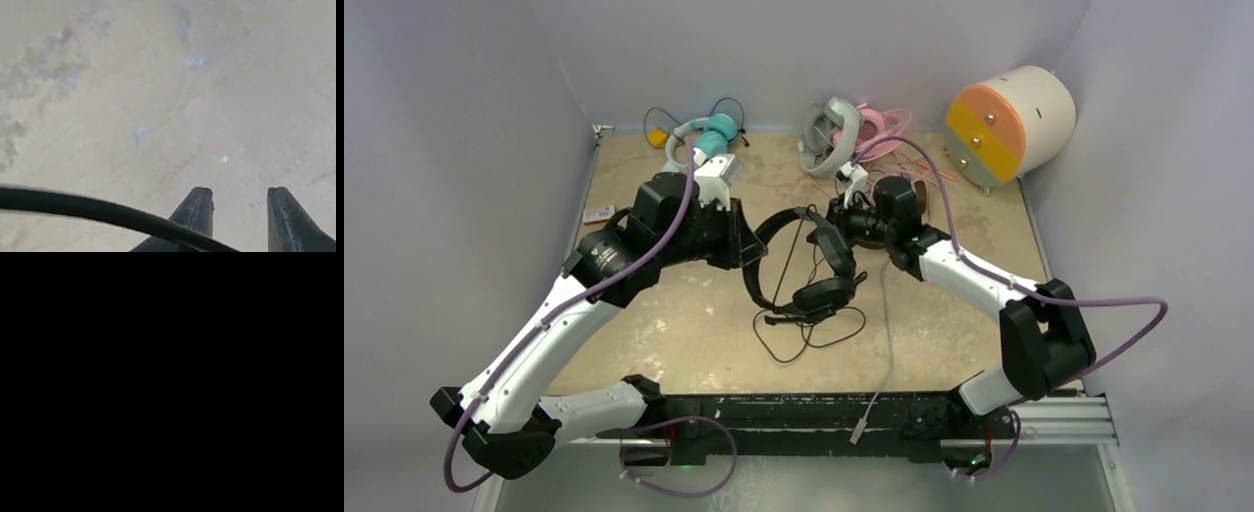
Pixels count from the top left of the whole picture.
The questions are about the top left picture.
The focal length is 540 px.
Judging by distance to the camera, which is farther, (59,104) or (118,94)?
(59,104)

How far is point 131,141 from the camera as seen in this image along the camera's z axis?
0.419 m

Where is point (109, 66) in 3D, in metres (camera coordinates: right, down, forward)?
(-0.048, -0.050, 0.468)

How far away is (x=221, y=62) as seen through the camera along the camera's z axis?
1.281 feet

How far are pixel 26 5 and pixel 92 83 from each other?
163mm

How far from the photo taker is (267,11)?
1.246 feet

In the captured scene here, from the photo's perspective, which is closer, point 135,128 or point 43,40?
point 135,128

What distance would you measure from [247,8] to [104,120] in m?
0.147

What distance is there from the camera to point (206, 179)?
36.2 cm

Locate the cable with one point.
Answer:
(20,198)

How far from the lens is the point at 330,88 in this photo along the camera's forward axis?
1.070 ft

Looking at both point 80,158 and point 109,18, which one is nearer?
point 80,158

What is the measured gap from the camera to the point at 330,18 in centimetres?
34.4

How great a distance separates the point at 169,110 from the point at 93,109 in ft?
0.276

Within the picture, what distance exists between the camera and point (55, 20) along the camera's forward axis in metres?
0.542

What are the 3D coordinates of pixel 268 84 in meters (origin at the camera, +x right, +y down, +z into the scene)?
(0.068, -0.028, 0.357)

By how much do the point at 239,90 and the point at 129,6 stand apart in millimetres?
157

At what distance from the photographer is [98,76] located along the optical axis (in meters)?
0.473
